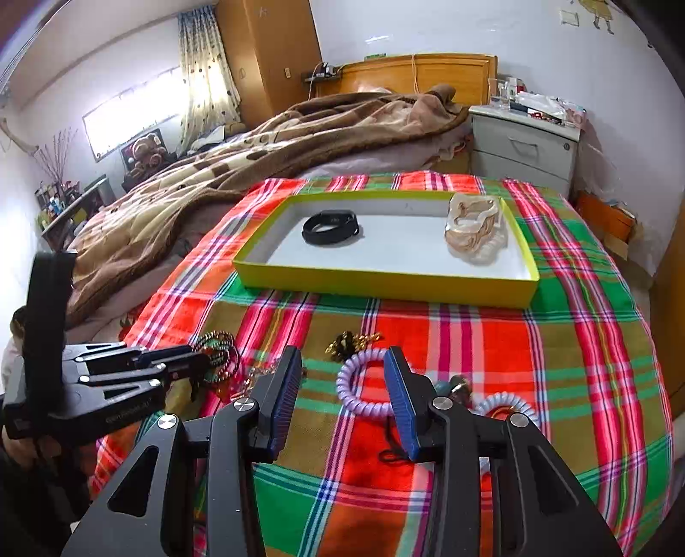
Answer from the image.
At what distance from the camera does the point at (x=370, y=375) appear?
17.4 cm.

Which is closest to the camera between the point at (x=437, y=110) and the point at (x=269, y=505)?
The point at (x=269, y=505).

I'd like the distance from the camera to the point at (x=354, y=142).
62.3 cm.

